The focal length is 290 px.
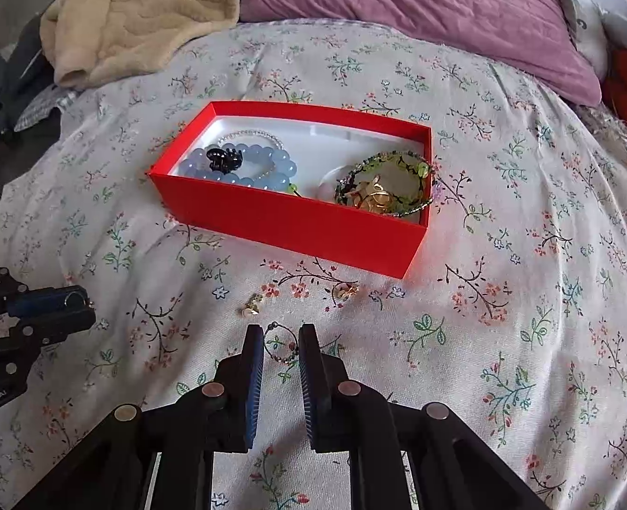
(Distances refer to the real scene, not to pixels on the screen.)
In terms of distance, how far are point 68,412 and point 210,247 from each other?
16.5cm

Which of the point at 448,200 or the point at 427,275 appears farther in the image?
the point at 448,200

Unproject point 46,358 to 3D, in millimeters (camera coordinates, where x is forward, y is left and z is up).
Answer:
(141, 206, -81)

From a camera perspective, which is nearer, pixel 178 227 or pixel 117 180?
pixel 178 227

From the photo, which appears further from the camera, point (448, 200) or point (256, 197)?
point (448, 200)

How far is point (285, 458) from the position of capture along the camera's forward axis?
0.405 ft

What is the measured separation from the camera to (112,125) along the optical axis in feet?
1.11

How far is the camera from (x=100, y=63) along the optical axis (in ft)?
1.41

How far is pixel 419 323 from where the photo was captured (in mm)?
161

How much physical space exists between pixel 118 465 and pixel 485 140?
1.149 feet

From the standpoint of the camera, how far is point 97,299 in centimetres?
17.4

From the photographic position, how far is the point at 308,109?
0.20m

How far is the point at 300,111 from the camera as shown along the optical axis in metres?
0.20

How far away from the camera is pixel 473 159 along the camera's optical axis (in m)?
0.23

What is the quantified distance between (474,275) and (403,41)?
1.198ft

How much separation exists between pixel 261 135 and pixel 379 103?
5.75 inches

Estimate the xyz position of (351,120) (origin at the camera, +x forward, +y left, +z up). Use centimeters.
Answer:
(19.6, -3.0, 9.9)
